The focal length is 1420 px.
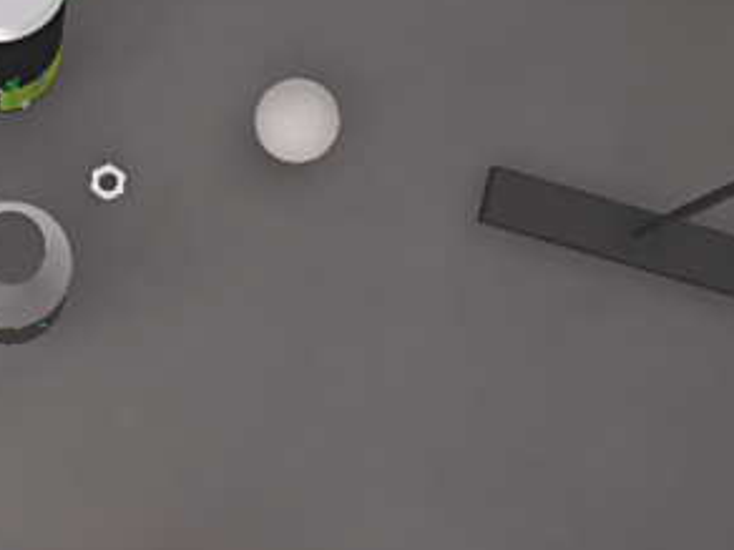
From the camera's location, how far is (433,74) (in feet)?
2.551

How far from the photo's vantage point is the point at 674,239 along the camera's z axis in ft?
2.559

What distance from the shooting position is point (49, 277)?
0.606 m

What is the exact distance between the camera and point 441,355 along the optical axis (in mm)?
751

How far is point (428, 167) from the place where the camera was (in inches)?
30.22

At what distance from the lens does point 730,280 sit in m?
0.783

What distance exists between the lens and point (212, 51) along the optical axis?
75.0 cm

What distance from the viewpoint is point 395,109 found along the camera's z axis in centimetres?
76.9
